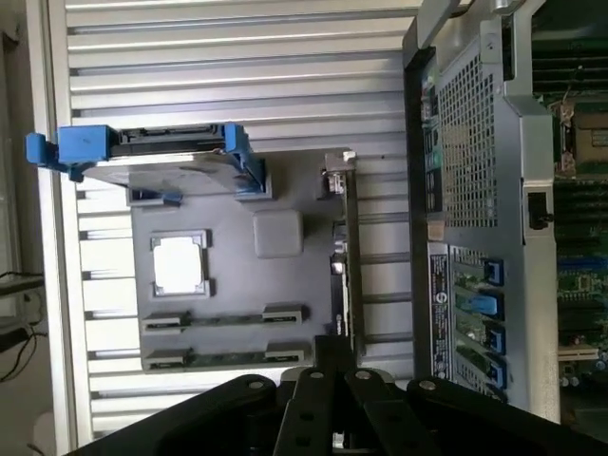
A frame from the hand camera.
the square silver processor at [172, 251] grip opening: 4.7 cm
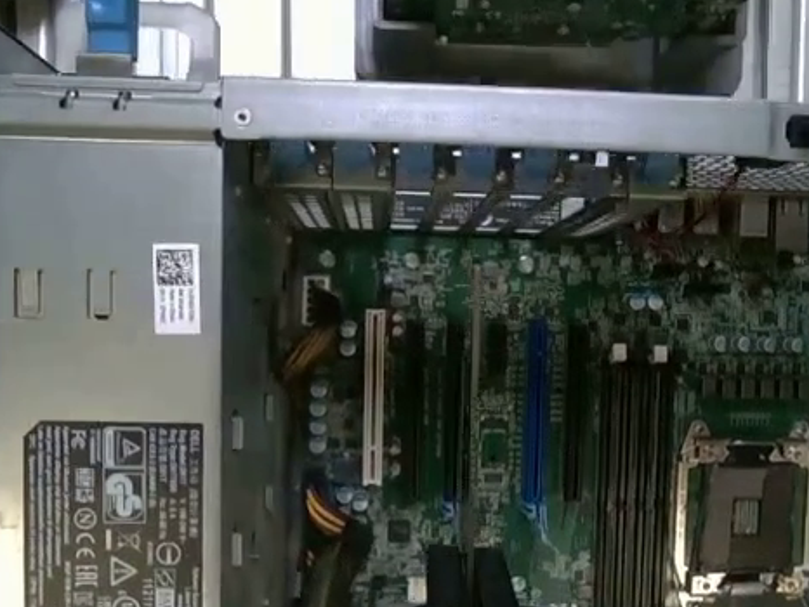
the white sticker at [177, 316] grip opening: 1.2 cm
